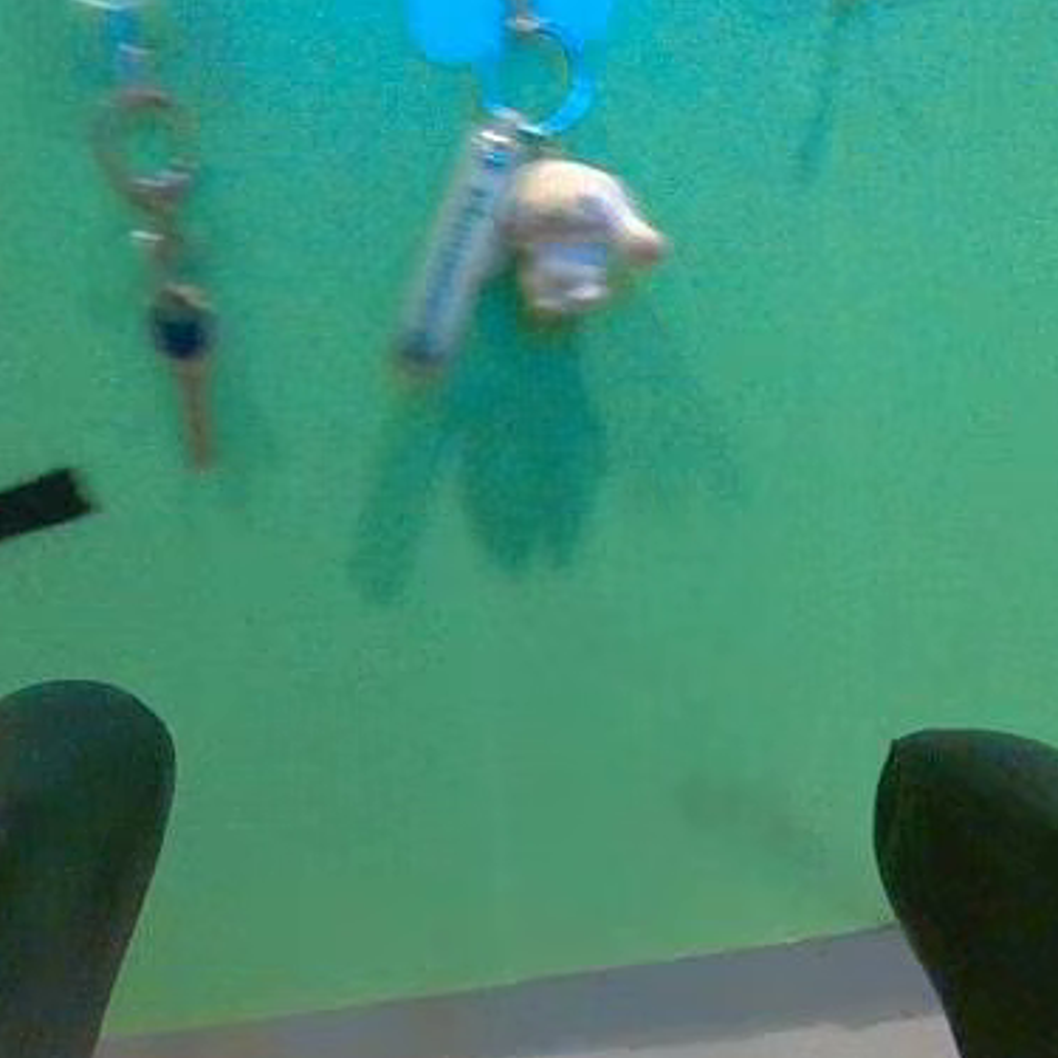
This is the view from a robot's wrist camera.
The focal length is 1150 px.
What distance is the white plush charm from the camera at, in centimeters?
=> Roughly 27.4 cm
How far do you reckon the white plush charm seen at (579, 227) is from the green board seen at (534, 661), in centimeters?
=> Roughly 11.4 cm
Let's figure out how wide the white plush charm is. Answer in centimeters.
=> Roughly 3.1 cm
